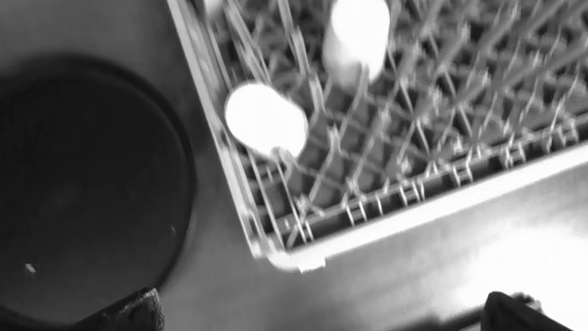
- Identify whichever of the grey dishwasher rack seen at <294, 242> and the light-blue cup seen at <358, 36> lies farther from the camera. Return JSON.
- {"estimate": "grey dishwasher rack"}
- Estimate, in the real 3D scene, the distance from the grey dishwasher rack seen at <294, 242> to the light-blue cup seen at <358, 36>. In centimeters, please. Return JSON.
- {"estimate_cm": 23.5}
